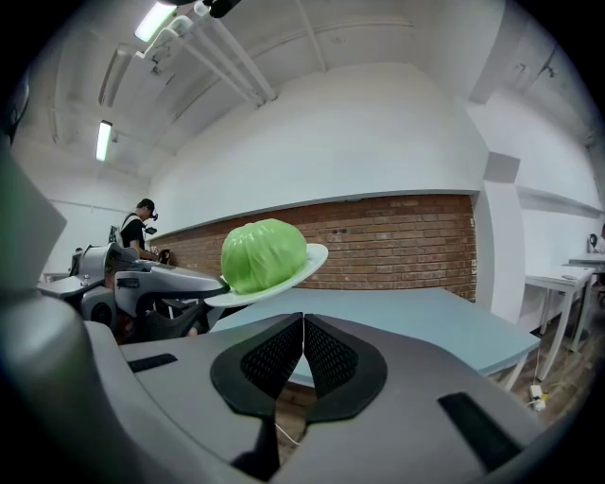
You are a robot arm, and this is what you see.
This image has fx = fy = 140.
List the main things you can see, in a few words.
Green cabbage-like object, white plate, tables, brick wall, person, ceiling lights
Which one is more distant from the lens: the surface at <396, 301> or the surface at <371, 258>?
The surface at <371, 258>.
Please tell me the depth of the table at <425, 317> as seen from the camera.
0.443 m.
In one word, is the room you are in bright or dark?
Bright
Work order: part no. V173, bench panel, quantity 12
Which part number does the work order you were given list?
Part no. V173
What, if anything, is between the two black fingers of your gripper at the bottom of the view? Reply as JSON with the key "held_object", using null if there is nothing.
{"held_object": null}
